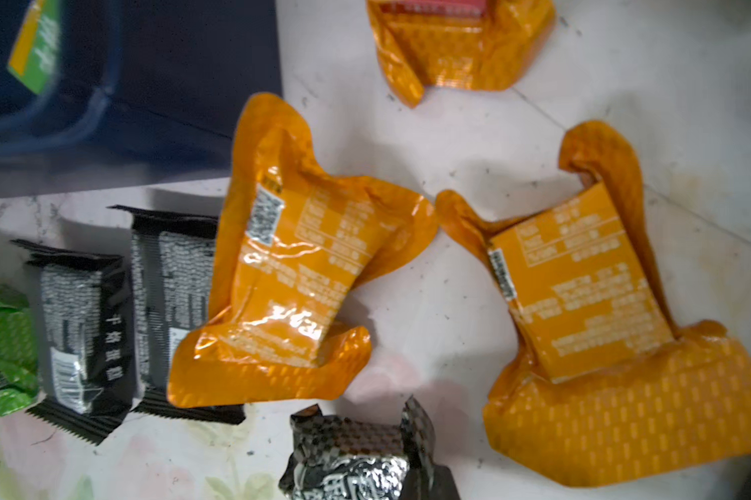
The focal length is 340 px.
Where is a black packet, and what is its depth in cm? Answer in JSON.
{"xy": [79, 291], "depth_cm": 13.5}
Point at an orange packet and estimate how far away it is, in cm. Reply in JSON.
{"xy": [316, 232], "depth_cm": 9.4}
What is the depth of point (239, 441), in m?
0.15
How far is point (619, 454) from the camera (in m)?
0.09
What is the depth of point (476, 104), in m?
0.10
